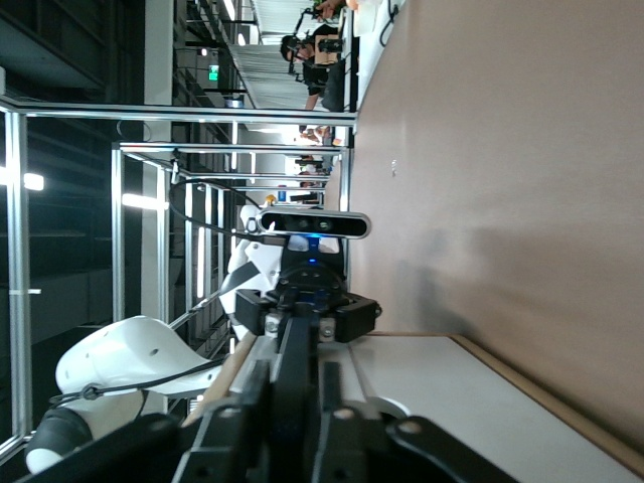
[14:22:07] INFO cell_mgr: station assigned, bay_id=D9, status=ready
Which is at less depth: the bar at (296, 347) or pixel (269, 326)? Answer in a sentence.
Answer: The bar at (296, 347) is closer.
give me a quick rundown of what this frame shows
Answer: The view is turned sideways, with a black gripper in the foreground and a white robot arm carrying a camera module facing it. Metal framing runs along the left, and a mostly bare brown surface fills the right. A person in dark clothing is near the top, in a large indoor space with bright strip lights.
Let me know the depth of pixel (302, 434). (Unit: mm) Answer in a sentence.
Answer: I'd say 123 mm.
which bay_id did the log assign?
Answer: The log assigned bay_id D9.
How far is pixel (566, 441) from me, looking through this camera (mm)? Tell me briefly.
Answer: Approximately 180 mm.
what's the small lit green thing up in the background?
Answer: It looks like a lit green sign, probably an exit sign.
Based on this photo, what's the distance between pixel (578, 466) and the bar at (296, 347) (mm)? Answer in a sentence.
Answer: I'd say 129 mm.
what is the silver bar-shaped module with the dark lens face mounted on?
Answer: It's mounted on the white robot arm, next to its black gripper.
